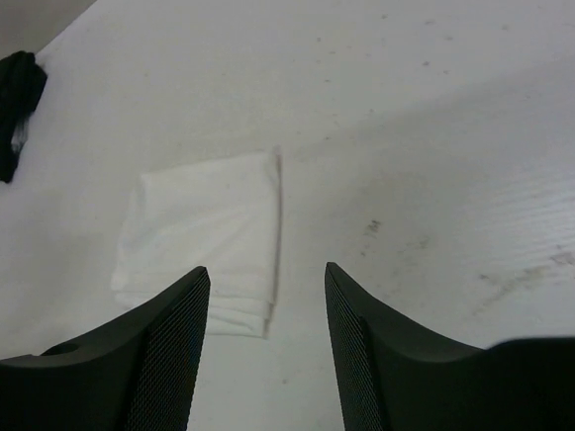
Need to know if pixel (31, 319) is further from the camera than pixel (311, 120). yes
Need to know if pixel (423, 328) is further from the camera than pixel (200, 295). no
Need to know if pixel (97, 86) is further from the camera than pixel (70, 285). yes
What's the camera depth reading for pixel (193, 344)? 0.117 meters
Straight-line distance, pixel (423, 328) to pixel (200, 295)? 0.072 meters
